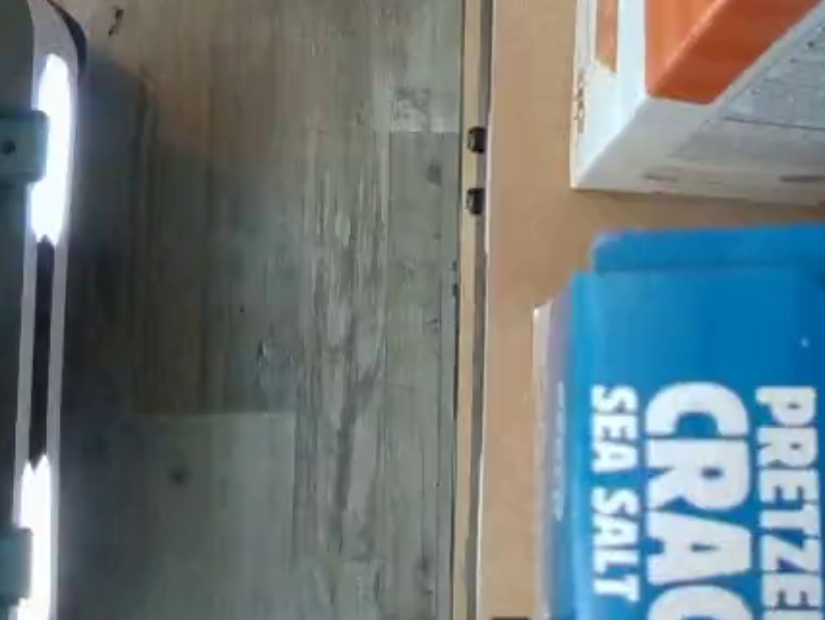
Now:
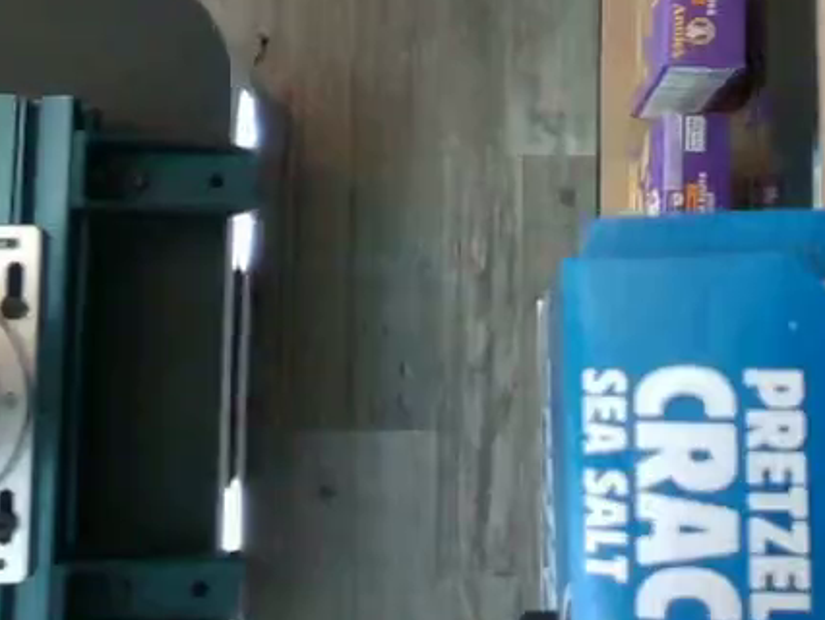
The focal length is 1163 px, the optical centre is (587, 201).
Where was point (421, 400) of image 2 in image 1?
[279, 381]
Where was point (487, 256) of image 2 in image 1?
[350, 234]
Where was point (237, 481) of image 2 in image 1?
[46, 457]
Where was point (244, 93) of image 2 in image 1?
[54, 58]
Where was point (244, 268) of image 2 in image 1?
[56, 239]
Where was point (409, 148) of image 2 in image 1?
[270, 123]
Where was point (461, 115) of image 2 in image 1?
[325, 90]
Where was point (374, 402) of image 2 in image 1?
[230, 383]
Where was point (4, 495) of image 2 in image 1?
out of view
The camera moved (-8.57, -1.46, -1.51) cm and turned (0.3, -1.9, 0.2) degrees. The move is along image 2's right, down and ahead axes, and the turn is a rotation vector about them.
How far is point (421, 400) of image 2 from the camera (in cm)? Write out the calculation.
In image 1: (279, 381)
Lens distortion: small
Without the rotation = (279, 381) rotated by (-0.3, 1.9, -0.2) degrees = (320, 387)
Parallax in x = 320 - 421 = -101 px
Pixels from centre = 320 - 587 = -267 px
Depth = (focal length * move right - pixels from centre * move ahead) / parallax = (1163 * (-8.57) - (-267) * (-1.51)) / (-101) = (-9966.91 - 403.17) / (-101) = -10370.08 / (-101) = 102.7 cm
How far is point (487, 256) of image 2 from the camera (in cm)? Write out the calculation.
In image 1: (350, 234)
Lens distortion: small
Without the rotation = (350, 234) rotated by (-0.3, 1.9, -0.2) degrees = (390, 241)
Parallax in x = 390 - 487 = -97 px
Pixels from centre = 390 - 587 = -197 px
Depth = (focal length * move right - pixels from centre * move ahead) / parallax = (1163 * (-8.57) - (-197) * (-1.51)) / (-97) = (-9966.91 - 297.47) / (-97) = -10264.38 / (-97) = 105.8 cm
